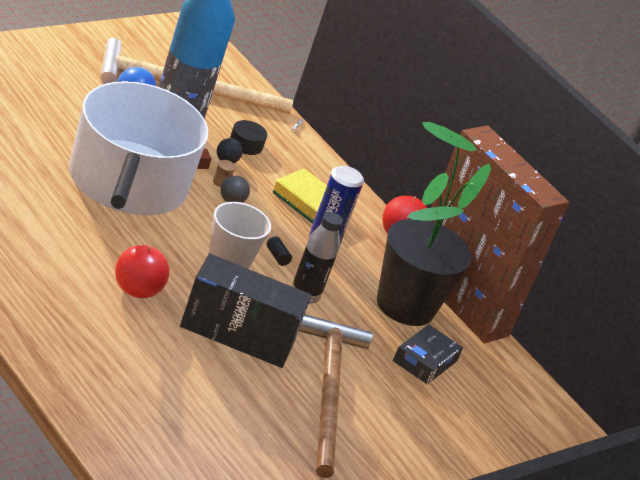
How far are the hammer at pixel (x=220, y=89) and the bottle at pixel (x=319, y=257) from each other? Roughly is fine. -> approximately 2 feet
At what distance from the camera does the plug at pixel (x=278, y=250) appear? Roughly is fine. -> approximately 10 feet
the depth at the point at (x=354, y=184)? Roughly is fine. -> approximately 10 feet
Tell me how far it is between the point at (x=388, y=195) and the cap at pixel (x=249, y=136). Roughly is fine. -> approximately 2 feet
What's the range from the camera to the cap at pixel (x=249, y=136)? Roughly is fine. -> approximately 11 feet
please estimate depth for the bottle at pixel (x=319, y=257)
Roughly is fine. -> approximately 10 feet
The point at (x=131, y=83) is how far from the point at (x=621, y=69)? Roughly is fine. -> approximately 8 feet
